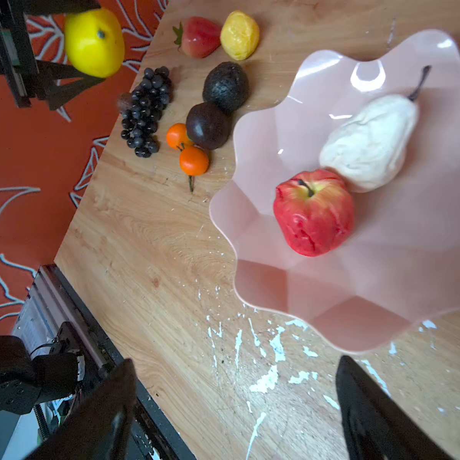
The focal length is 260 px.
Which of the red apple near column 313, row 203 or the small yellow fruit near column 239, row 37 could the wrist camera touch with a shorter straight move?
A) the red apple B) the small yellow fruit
A)
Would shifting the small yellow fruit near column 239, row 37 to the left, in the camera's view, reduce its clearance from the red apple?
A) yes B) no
B)
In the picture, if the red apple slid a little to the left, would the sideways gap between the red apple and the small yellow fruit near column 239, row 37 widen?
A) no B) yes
A)
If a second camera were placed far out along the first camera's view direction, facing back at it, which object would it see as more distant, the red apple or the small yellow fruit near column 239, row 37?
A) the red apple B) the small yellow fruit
A)
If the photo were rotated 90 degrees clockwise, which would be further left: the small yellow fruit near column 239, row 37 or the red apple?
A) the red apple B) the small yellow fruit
A)
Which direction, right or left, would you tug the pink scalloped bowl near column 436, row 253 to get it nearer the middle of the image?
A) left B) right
A)
